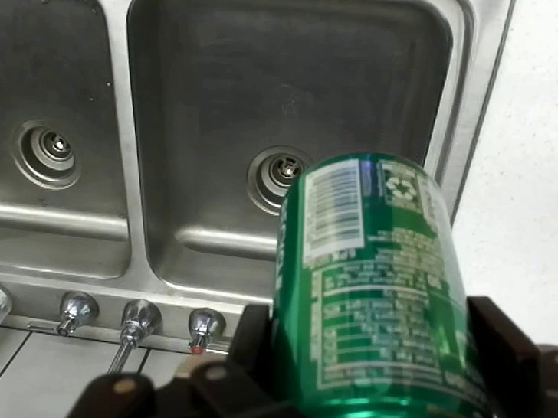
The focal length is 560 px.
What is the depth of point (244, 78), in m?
0.747
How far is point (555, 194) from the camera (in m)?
0.651
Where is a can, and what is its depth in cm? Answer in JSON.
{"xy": [371, 299], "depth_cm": 13.6}
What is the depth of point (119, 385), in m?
0.115
